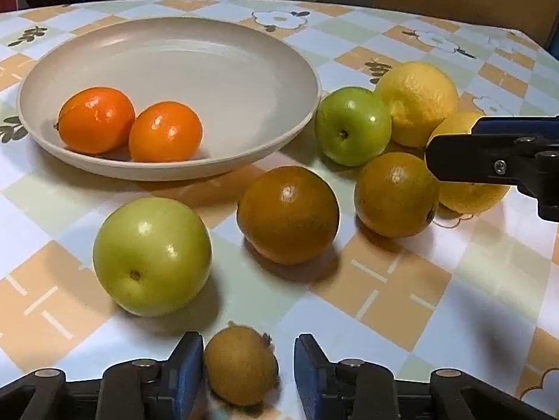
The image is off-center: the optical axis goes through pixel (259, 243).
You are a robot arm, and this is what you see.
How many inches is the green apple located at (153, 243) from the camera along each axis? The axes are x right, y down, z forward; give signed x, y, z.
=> (-1.3, 0.0, 6.2)
